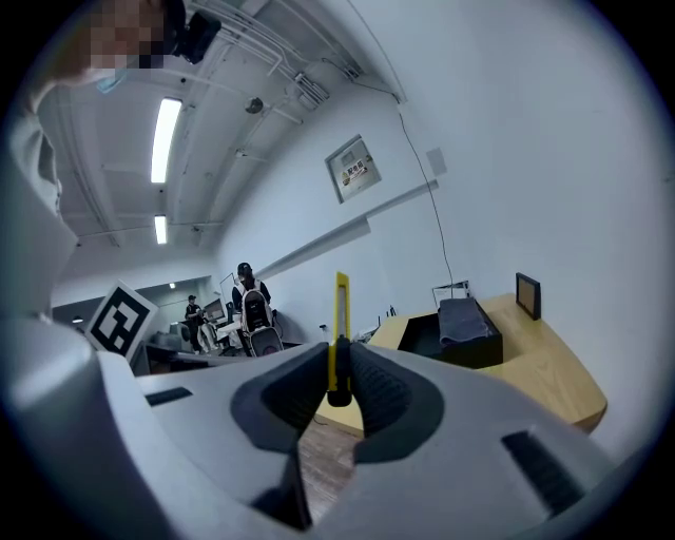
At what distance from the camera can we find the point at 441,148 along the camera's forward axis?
0.821m

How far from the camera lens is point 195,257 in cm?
383.4

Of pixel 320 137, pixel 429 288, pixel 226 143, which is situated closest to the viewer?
pixel 429 288

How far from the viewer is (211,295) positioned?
440.0 cm

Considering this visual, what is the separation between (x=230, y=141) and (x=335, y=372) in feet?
9.806

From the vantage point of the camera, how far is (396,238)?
50.75 inches

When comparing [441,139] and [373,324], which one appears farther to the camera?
[373,324]

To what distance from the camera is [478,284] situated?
934 millimetres

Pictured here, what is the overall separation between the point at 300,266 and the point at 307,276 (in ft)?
0.642

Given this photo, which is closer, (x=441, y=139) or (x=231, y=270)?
(x=441, y=139)

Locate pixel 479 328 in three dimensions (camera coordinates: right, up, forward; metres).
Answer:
(0.335, -0.146, 0.289)

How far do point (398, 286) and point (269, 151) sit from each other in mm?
2666

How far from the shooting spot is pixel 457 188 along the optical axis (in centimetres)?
88.2

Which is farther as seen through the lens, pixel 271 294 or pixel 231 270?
pixel 231 270

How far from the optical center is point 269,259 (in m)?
2.389

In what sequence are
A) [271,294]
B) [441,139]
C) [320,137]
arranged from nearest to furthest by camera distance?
1. [441,139]
2. [320,137]
3. [271,294]

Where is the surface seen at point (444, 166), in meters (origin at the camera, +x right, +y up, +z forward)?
(0.747, 0.708, 0.880)

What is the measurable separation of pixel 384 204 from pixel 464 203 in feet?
2.027

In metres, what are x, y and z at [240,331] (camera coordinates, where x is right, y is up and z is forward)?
(-1.503, -1.005, 2.137)

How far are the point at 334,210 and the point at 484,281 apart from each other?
56.27 inches

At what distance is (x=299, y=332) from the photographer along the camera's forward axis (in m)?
2.459

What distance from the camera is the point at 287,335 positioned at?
105.84 inches

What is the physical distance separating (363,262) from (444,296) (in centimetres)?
82.1
